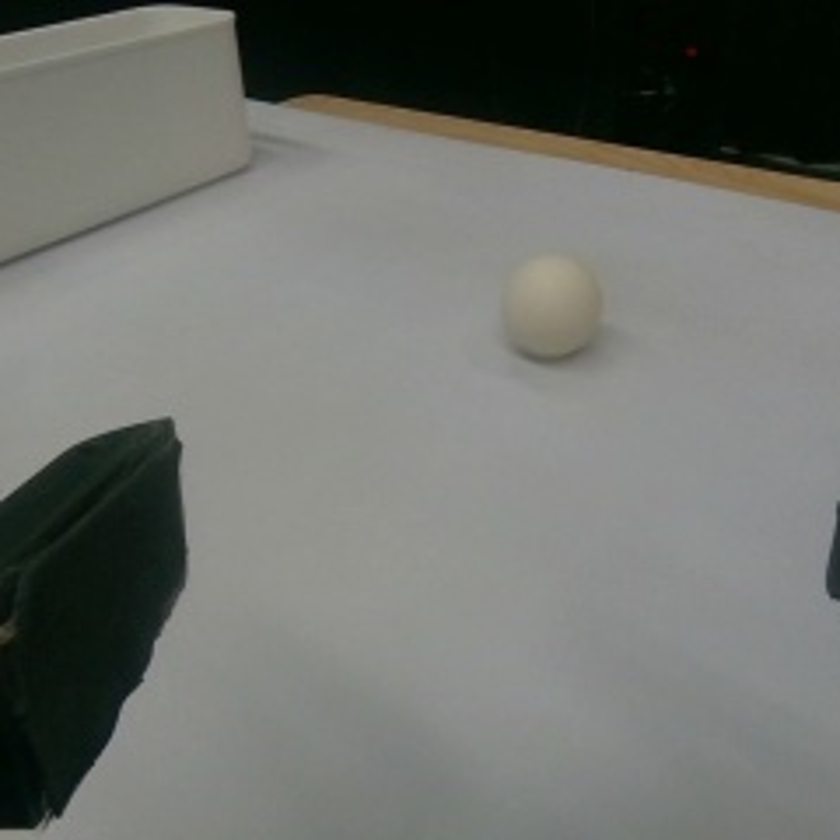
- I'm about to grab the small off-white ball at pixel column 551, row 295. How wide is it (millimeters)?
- 36 mm.
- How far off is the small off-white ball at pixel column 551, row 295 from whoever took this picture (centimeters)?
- 29 cm.
